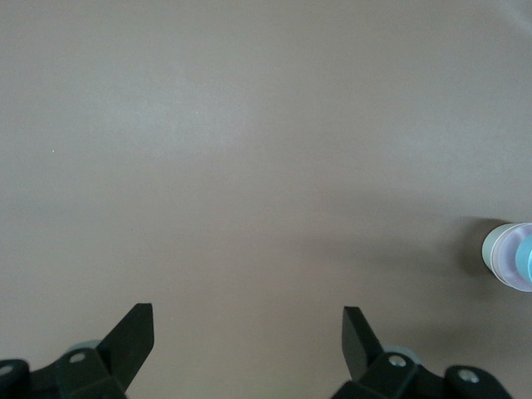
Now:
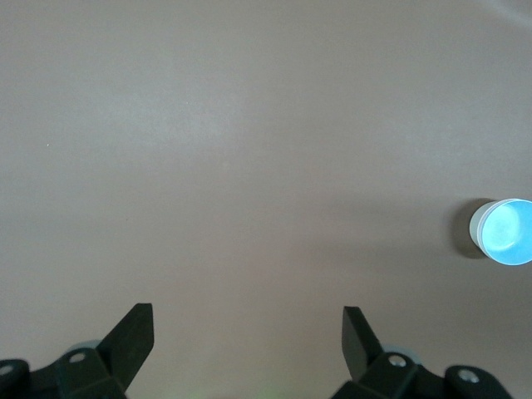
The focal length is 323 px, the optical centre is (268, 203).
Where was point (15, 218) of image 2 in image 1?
[17, 224]
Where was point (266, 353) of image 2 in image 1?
[269, 369]
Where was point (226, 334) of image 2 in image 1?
[229, 349]
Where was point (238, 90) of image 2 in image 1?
[250, 100]
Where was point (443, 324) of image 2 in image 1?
[452, 347]
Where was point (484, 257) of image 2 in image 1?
[495, 278]
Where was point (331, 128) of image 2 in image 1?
[344, 143]
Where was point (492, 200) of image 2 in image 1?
[508, 222]
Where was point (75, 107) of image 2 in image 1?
[81, 113]
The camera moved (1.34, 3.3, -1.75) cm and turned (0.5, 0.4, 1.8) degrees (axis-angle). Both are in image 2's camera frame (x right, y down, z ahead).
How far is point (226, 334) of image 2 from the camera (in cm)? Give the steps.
Match in image 1: (229, 349)
Lens distortion: small
Corrected for the turn = (229, 349) rotated by (-0.5, -0.4, -1.8) degrees = (231, 354)
Disparity in y = 354 − 334 = 20 px
Pixels from centre = 354 − 203 = 151 px
Depth = (focal length × move down − pixels from centre × move ahead) / disparity = (323 × 3.3 − 151 × (-1.75)) / 20 = (1065.9 − (-264.25)) / 20 = 1330.15 / 20 = 66.5 cm
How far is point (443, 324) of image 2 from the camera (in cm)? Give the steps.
Match in image 1: (452, 347)
Lens distortion: small
Corrected for the turn = (452, 347) rotated by (-0.5, -0.4, -1.8) degrees = (454, 344)
Disparity in y = 344 − 324 = 20 px
Pixels from centre = 344 − 203 = 141 px
Depth = (focal length × move down − pixels from centre × move ahead) / disparity = (323 × 3.3 − 141 × (-1.75)) / 20 = (1065.9 − (-246.75)) / 20 = 1312.65 / 20 = 65.6 cm
